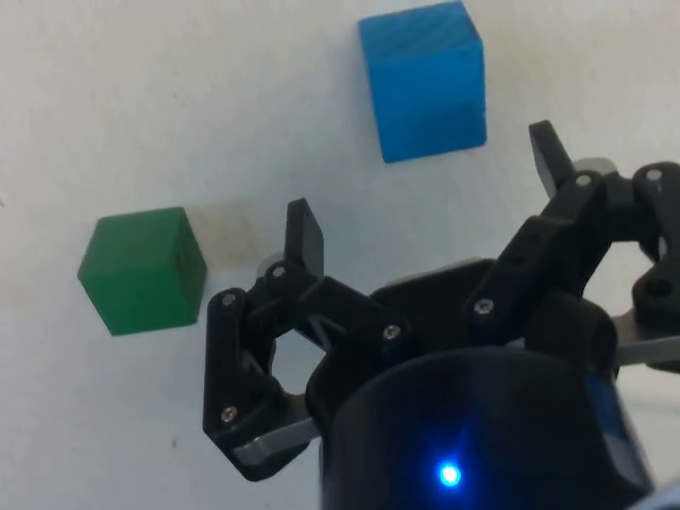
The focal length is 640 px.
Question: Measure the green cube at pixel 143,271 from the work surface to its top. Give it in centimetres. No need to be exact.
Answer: ~5 cm

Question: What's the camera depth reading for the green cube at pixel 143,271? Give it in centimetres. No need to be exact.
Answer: ~34 cm

